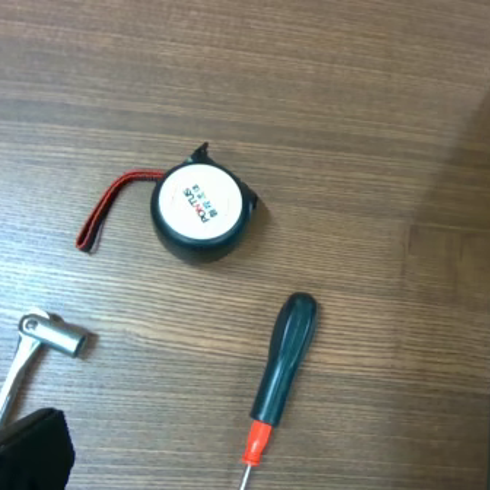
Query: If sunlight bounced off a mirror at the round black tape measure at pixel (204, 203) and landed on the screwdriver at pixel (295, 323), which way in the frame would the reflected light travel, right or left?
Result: Right
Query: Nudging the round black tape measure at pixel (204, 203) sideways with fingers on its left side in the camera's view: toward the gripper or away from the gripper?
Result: Toward the gripper
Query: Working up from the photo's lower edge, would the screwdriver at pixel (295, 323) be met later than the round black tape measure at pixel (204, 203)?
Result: No
